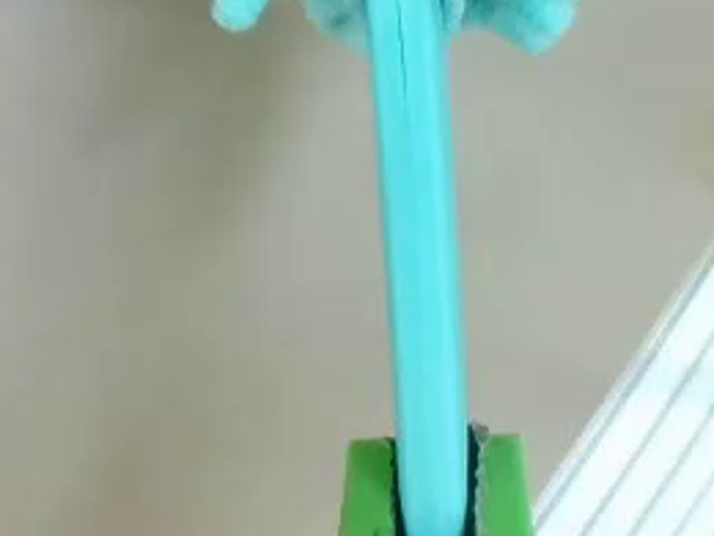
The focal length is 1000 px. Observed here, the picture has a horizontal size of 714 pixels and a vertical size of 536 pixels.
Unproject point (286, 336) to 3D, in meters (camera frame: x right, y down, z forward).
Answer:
(-0.023, 0.022, 0.325)

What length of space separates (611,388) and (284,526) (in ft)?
0.437

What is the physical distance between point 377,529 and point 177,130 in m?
0.206

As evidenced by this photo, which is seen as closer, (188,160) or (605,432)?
(188,160)

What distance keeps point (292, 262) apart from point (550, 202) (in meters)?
0.097

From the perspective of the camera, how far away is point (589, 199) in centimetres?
35.6

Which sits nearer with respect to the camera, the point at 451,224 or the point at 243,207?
the point at 451,224

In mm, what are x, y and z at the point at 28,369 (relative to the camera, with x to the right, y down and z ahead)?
(-102, 32, 299)

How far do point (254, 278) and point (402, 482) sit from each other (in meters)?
0.196

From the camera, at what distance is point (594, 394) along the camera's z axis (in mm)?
366

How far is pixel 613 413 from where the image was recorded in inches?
21.24

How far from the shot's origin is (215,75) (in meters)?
0.307

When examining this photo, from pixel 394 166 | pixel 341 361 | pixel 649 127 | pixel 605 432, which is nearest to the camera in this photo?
pixel 394 166

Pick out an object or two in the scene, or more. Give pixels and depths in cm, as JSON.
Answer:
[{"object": "duster handle", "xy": [418, 226], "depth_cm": 12.8}]

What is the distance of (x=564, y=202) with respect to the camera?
1.156 ft

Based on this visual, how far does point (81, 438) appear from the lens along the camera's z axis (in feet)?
1.006

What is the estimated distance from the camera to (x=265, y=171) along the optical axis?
31.6 cm

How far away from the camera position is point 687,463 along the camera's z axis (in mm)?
560
